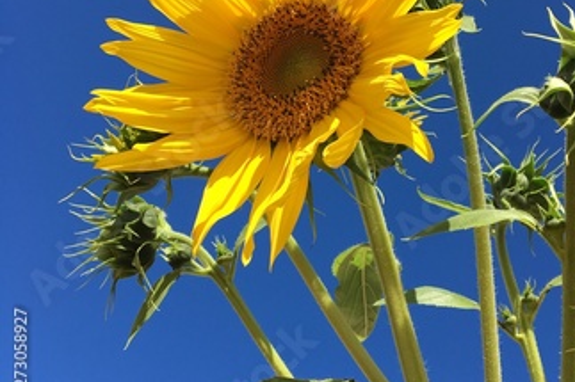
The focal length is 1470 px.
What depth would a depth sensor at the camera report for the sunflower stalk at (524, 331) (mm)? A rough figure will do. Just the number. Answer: 737
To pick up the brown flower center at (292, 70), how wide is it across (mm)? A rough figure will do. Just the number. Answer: 72
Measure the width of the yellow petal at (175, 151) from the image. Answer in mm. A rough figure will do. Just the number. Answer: 14
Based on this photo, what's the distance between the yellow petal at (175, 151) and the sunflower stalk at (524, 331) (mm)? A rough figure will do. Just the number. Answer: 203
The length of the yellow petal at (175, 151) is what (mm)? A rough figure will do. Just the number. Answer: 70
